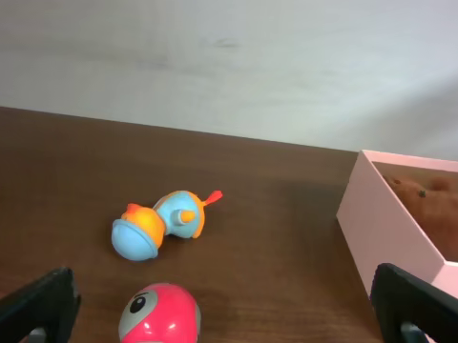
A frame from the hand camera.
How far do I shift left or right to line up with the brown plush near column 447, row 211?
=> 23.1 centimetres to the right.
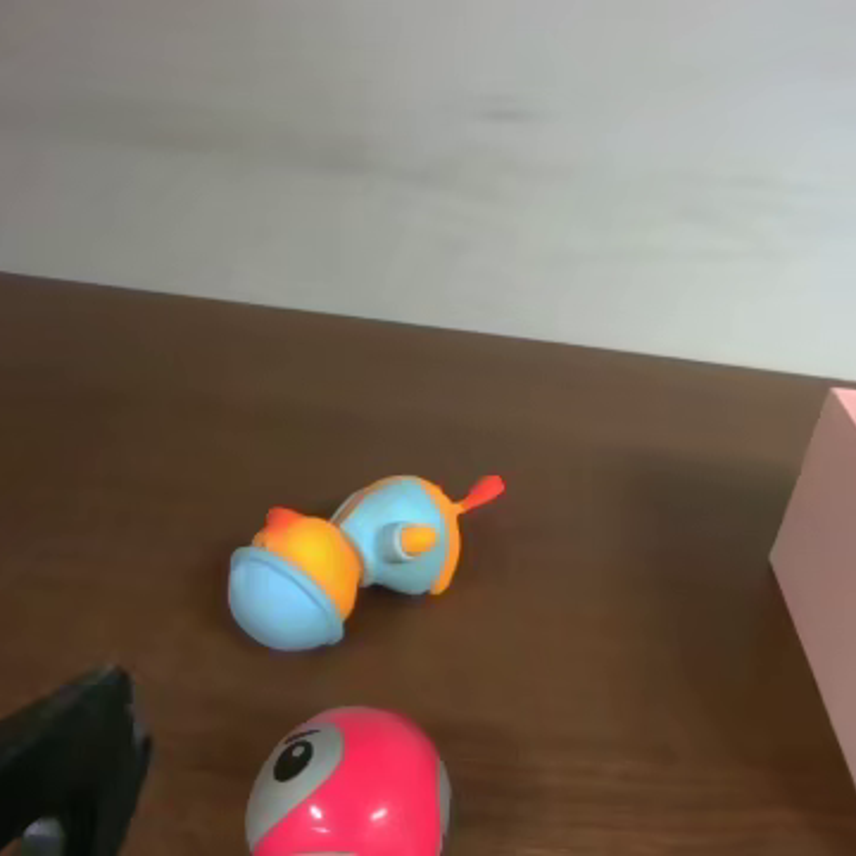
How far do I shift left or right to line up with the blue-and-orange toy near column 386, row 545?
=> 5.5 centimetres to the left.
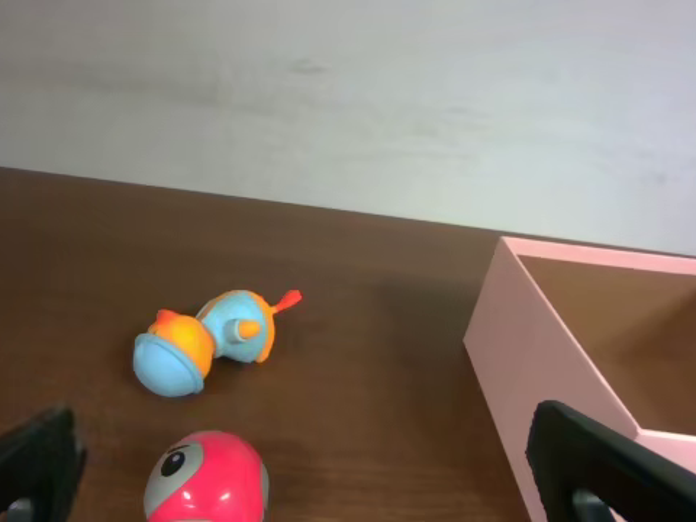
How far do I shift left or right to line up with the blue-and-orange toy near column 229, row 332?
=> 5.5 centimetres to the left.
